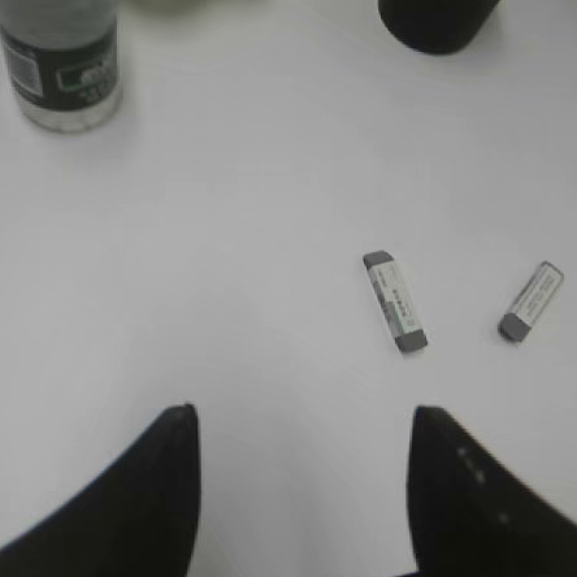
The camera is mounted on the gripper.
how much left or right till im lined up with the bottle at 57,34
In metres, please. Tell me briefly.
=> Measured left/right from the fingertips, the bottle at 57,34 sits 0.111 m to the left.
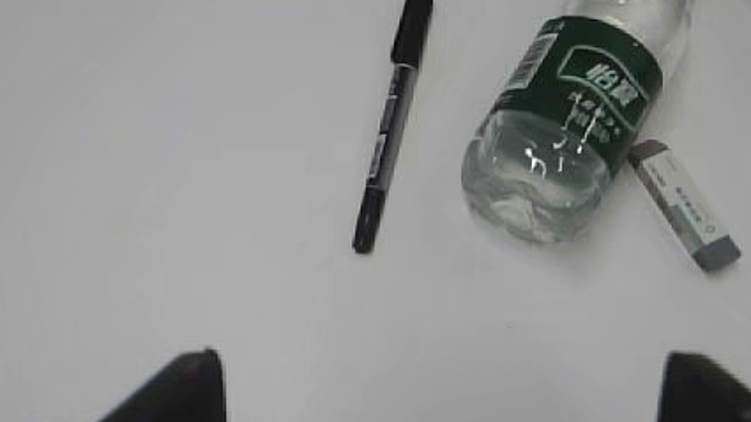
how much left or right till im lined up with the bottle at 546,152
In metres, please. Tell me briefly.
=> Measured left/right from the fingertips, the bottle at 546,152 sits 0.045 m to the right.
